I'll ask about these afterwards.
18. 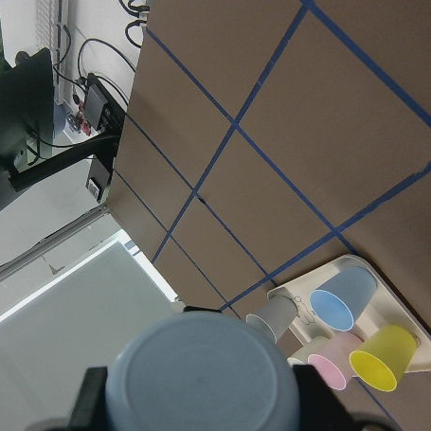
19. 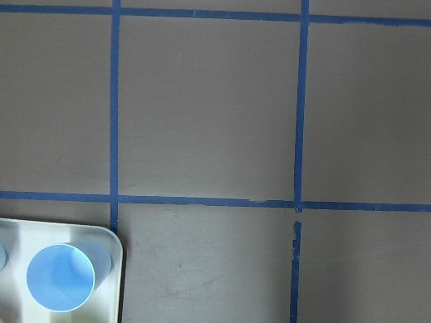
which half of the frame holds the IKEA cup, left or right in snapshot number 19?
left
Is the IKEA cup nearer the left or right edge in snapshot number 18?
right
